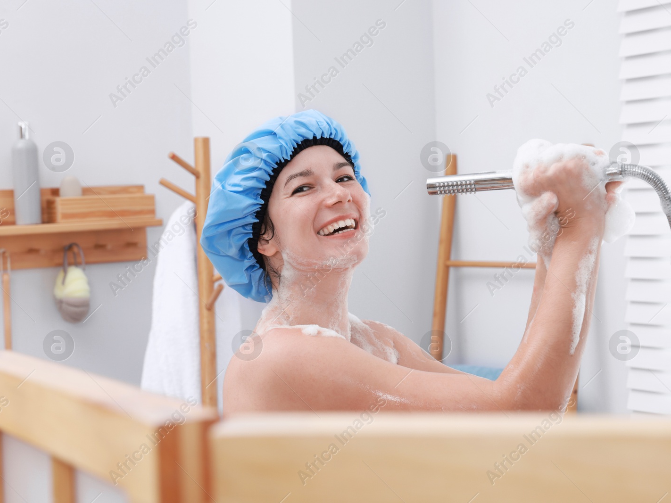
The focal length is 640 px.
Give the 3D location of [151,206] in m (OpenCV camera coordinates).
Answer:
(-0.59, -0.14, 2.07)

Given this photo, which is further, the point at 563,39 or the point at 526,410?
the point at 563,39

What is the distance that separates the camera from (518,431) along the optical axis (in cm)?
28

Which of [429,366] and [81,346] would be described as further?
[81,346]

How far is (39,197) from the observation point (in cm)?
187

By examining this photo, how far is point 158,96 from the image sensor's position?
2.09 m

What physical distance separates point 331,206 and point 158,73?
4.16 feet

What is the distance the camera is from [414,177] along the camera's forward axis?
203 centimetres

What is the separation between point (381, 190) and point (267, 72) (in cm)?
48

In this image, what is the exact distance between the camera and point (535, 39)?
71.4 inches

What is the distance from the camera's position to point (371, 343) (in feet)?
3.87

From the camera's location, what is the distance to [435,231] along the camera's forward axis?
6.98 ft

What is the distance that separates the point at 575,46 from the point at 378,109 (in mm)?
568

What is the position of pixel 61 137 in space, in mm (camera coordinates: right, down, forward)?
(-819, -341, 1924)

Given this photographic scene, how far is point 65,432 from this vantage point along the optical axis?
38 cm

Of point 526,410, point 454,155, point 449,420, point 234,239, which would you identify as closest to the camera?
point 449,420

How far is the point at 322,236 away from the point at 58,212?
1114 millimetres

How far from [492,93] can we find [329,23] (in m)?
0.53

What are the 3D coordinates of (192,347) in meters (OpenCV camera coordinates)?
(-0.38, 0.25, 1.70)

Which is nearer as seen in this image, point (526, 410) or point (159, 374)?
point (526, 410)

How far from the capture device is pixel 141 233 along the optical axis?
6.82ft

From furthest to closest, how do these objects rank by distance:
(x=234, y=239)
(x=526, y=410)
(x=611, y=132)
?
(x=611, y=132) → (x=234, y=239) → (x=526, y=410)

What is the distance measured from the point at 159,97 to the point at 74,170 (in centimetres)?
36
